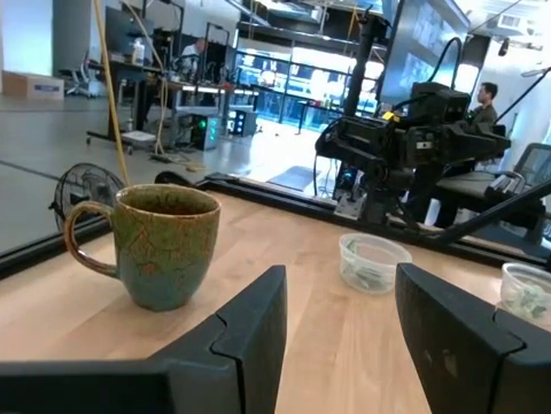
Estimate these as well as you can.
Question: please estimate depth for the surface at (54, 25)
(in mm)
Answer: 6102

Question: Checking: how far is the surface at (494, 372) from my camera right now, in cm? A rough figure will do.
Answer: 6

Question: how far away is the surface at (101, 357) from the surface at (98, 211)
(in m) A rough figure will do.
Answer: 0.14

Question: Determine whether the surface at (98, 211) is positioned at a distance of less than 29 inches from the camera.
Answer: yes

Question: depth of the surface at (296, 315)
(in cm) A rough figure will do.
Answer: 43

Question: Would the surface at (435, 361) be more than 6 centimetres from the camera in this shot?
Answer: yes

